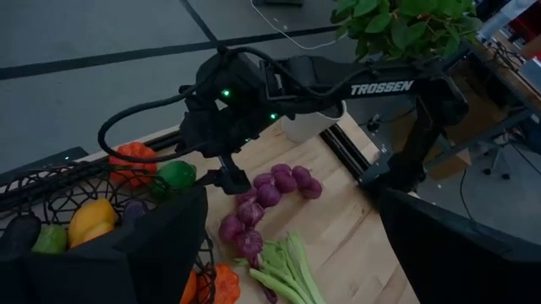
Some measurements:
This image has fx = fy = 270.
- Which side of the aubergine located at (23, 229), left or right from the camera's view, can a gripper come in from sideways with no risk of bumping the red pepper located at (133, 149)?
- left
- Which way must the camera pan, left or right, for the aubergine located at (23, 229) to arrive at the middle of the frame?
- left
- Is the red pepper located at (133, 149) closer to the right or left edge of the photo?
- left
